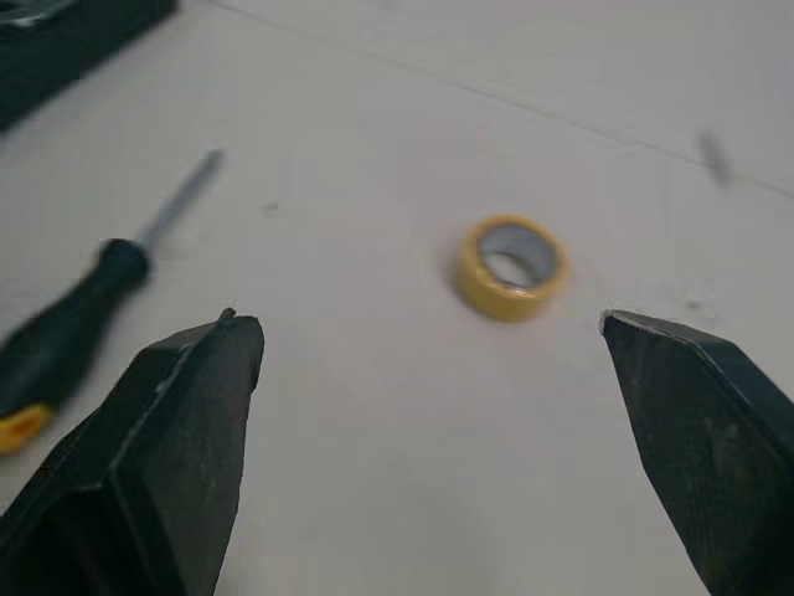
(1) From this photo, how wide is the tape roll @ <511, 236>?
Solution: I'd say 48 millimeters.
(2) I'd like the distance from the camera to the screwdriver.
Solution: Somewhere near 175 millimeters.
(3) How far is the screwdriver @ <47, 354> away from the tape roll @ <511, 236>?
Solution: ~197 millimeters
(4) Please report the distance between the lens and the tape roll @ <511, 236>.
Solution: 234 millimeters.
